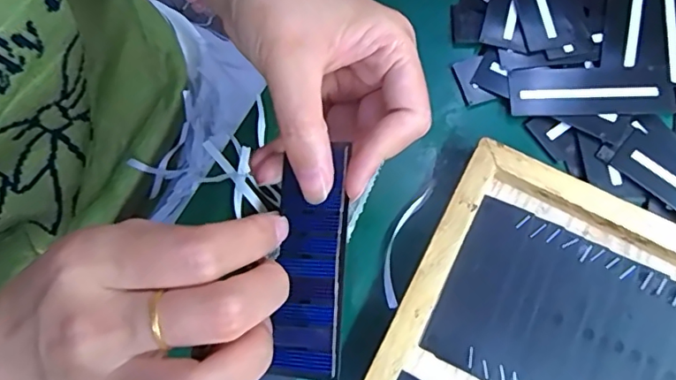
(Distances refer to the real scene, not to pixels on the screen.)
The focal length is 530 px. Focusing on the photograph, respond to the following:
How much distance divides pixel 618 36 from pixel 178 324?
0.30 m

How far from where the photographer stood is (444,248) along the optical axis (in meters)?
0.28

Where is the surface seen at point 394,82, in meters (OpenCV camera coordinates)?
(0.023, -0.044, 0.214)

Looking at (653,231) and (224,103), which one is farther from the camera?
(224,103)

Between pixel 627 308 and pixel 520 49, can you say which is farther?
pixel 520 49

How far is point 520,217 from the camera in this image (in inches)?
11.68

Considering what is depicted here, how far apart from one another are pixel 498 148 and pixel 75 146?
255mm

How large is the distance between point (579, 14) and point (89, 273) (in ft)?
1.02

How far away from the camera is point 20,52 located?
0.27m

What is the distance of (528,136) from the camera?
0.32 metres

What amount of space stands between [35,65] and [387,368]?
9.53 inches

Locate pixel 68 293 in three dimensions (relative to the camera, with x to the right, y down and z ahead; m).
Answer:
(-0.084, 0.032, 0.169)

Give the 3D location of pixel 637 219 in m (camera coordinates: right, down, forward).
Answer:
(0.159, 0.015, 0.281)

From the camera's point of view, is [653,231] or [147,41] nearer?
[653,231]

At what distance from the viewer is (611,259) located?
290 mm

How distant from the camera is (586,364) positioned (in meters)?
0.28

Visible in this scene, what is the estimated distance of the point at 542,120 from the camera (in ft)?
1.03

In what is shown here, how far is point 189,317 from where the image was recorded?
160 millimetres

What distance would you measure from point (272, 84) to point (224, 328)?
0.09m

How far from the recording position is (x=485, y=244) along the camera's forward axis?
29.7cm

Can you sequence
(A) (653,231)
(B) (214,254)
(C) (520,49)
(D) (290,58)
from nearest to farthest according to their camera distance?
(B) (214,254) < (D) (290,58) < (A) (653,231) < (C) (520,49)

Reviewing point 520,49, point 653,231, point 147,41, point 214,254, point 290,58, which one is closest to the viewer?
point 214,254
